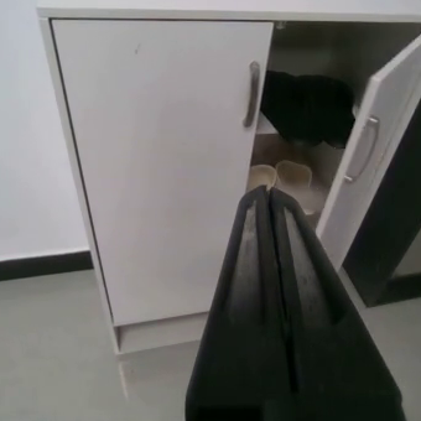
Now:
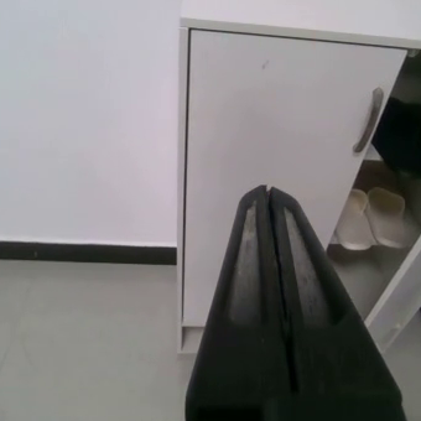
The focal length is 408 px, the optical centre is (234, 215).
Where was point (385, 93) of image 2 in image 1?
[261, 66]
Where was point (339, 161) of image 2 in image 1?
[232, 138]
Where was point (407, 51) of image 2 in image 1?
[274, 23]
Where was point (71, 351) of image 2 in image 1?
[0, 375]
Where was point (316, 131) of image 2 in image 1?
[203, 111]
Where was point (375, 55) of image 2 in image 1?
[243, 29]
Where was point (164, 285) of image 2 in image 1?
[87, 291]
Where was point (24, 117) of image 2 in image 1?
out of view
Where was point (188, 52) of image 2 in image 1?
[54, 43]
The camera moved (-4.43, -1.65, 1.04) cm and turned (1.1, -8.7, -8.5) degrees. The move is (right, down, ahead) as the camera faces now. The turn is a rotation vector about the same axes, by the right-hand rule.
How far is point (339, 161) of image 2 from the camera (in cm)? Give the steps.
Same point in image 1: (232, 138)
Lens distortion: small
Corrected for the turn = (232, 138) rotated by (-1.1, 8.7, 8.5) degrees = (305, 150)
Disparity in x = 305 - 339 = -34 px
Pixels from centre = 305 - 234 = 71 px
Depth = (focal length * move right - pixels from centre * move ahead) / disparity = (408 * (-4.43) - 71 * 1.04) / (-34) = (-1807.44 - 73.84) / (-34) = -1881.28 / (-34) = 55.3 cm
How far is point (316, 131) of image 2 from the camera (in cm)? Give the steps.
Same point in image 1: (203, 111)
Lens distortion: small
Corrected for the turn = (203, 111) rotated by (-1.1, 8.7, 8.5) degrees = (280, 120)
Disparity in x = 280 - 316 = -36 px
Pixels from centre = 280 - 234 = 46 px
Depth = (focal length * move right - pixels from centre * move ahead) / disparity = (408 * (-4.43) - 46 * 1.04) / (-36) = (-1807.44 - 47.84) / (-36) = -1855.28 / (-36) = 51.5 cm
